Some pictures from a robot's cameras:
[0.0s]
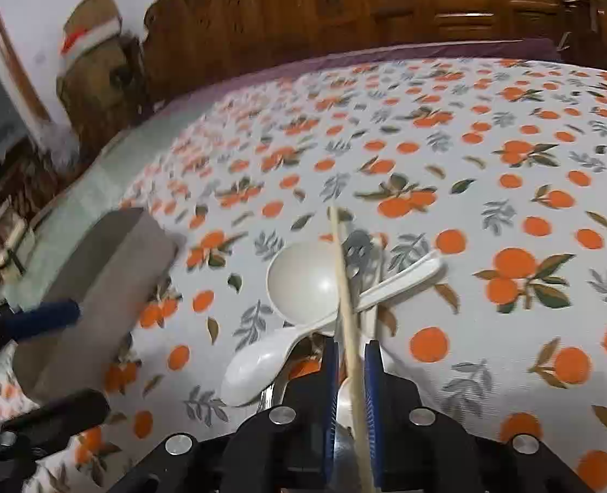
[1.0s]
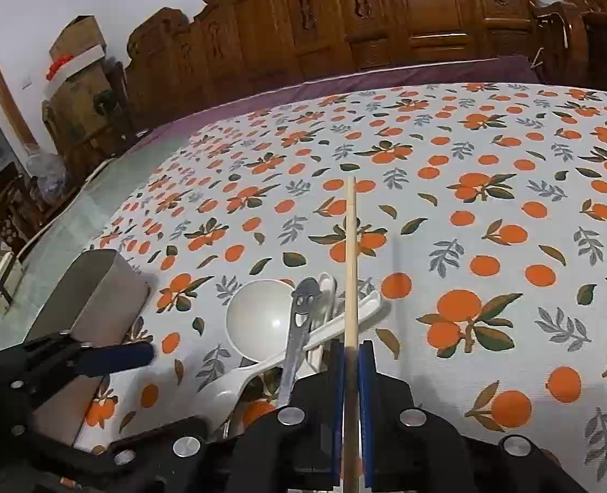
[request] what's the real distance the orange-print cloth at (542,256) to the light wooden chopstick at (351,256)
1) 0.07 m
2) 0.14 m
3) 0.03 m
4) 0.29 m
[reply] 2
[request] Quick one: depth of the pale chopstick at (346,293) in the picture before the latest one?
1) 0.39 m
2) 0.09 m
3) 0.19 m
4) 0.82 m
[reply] 3
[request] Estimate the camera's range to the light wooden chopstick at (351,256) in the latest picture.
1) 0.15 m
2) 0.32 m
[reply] 1
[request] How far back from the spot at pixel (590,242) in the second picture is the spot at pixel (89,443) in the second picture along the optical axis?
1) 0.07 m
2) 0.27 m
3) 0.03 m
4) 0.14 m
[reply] 3
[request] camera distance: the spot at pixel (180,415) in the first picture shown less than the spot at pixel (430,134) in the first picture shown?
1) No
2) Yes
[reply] 2
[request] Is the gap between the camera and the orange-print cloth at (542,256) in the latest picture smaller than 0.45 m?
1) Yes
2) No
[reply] 1
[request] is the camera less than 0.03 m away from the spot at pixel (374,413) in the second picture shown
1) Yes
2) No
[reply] 2
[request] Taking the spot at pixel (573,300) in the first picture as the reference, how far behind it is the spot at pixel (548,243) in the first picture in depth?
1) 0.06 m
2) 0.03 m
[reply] 2
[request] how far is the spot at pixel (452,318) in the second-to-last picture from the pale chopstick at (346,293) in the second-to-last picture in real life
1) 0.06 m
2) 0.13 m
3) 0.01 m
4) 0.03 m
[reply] 1
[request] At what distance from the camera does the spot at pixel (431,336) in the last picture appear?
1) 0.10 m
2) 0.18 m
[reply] 2
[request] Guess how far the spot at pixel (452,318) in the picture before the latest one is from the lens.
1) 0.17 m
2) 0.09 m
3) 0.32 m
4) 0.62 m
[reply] 1
